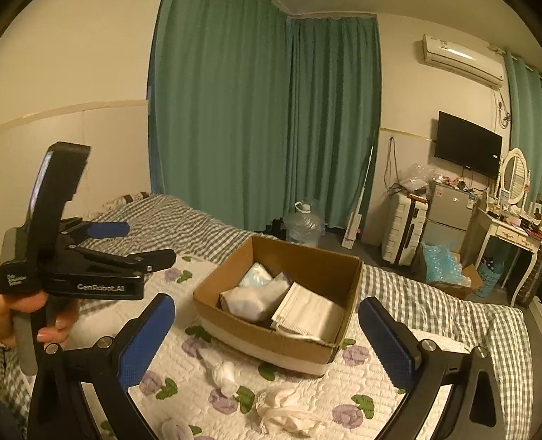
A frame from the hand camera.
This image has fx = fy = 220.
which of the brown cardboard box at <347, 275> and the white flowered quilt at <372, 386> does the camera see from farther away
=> brown cardboard box
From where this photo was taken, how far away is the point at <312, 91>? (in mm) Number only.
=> 1993
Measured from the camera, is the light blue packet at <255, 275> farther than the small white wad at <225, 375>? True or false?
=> True.
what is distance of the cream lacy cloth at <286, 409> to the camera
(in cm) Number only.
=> 19
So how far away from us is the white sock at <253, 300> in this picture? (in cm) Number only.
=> 34
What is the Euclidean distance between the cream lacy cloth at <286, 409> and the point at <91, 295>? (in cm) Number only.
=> 25
